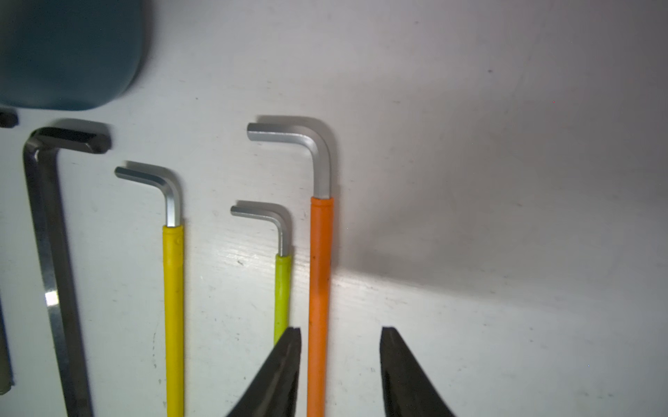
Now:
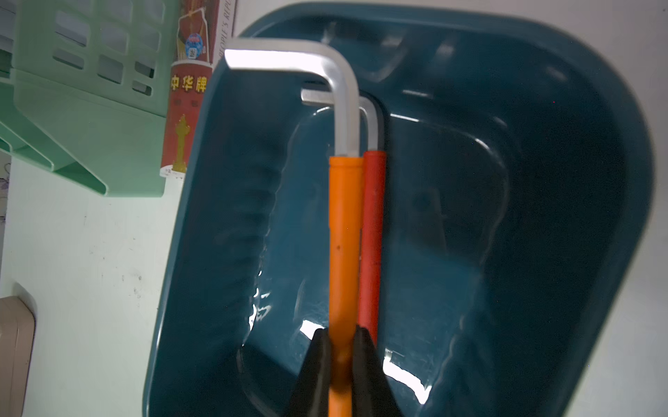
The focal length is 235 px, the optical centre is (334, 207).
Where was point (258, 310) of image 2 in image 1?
out of view
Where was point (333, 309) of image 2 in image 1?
moved
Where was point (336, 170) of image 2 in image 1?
moved
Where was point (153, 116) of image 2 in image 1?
out of view
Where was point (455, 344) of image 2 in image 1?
out of view
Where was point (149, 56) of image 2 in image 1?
out of view
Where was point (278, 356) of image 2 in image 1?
out of view
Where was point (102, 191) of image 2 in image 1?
out of view
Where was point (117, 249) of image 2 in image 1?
out of view
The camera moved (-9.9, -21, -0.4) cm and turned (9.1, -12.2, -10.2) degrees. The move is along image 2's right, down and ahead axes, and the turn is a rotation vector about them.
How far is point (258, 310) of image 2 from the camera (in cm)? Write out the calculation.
In image 1: out of view, so can't triangulate
Depth: about 18.0 cm
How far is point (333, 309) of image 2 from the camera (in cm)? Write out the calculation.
In image 1: it moved, so can't triangulate
Depth: about 7.7 cm
